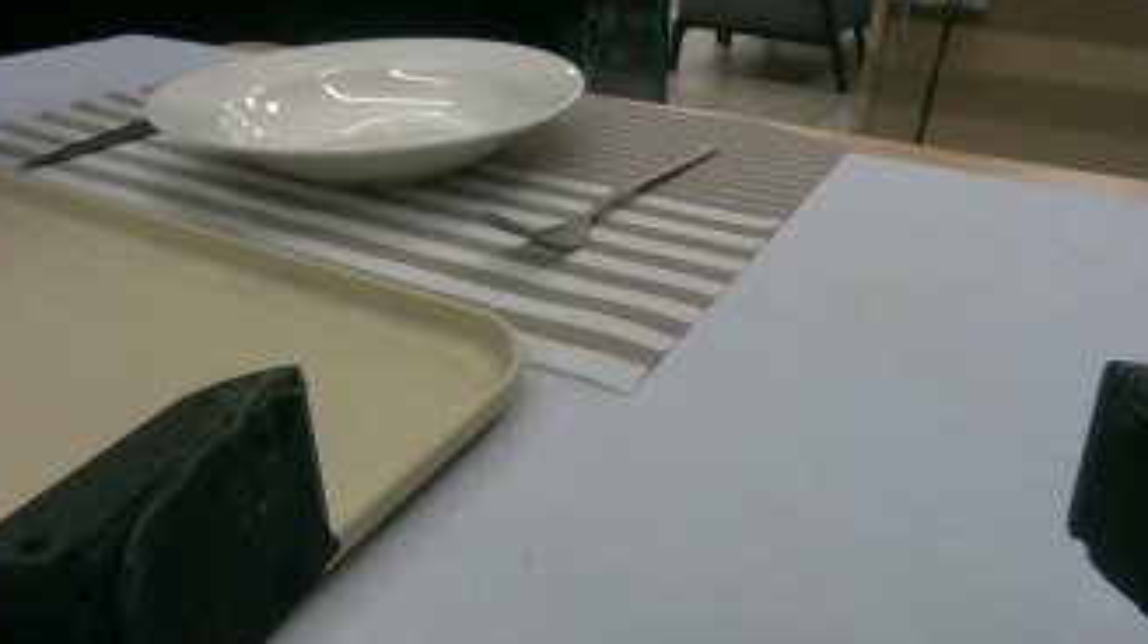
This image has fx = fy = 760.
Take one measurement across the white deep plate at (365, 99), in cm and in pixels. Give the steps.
Actual size ~ 18.9 cm
Opposite edges: (156, 128), (578, 96)
Size in the image = sqrt((578 - 156)**2 + (128 - 96)**2) = 423 px
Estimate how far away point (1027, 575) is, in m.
0.180
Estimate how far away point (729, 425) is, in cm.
22.7
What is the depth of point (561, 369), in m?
0.248
